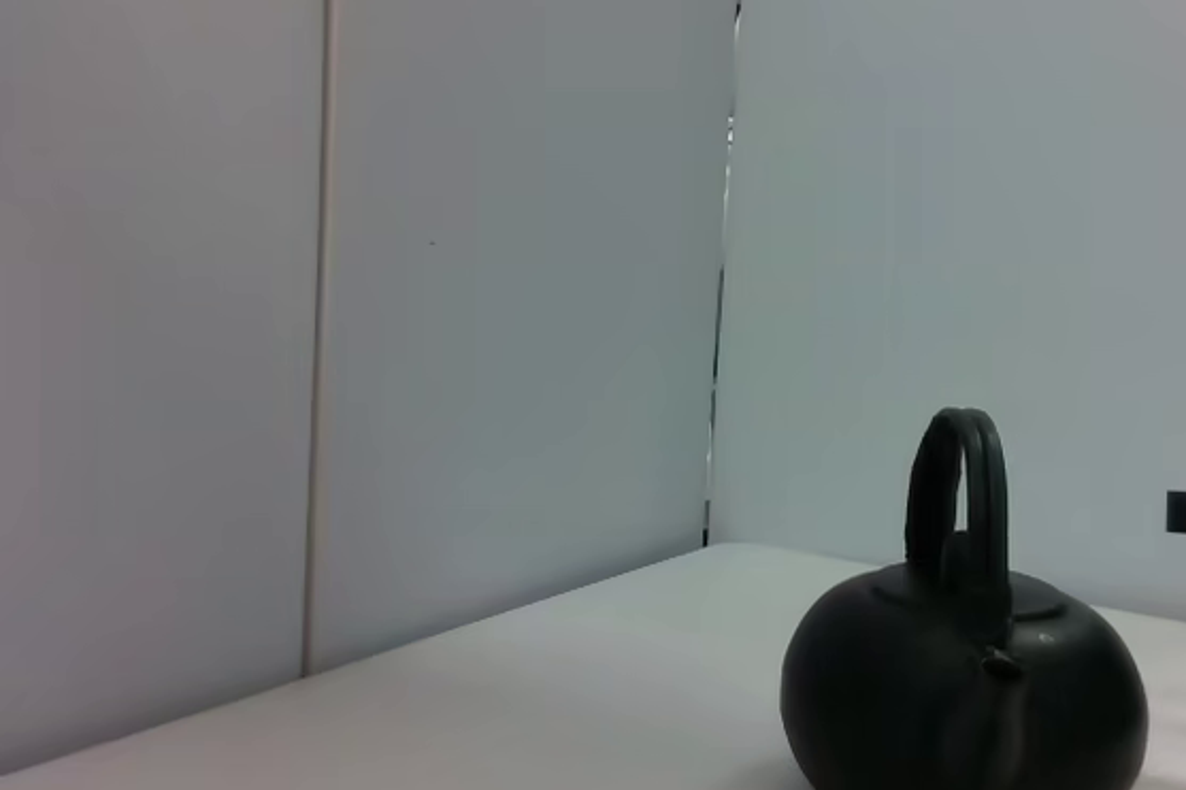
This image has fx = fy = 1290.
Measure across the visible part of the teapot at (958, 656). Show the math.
Real size ≈ 11.6 cm
Endpoints: (794, 754), (1066, 594)
Size in the image = √((1066 - 794)² + (754 - 594)²) = 316 px
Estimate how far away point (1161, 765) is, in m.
0.563
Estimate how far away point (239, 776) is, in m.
0.503
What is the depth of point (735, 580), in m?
0.848
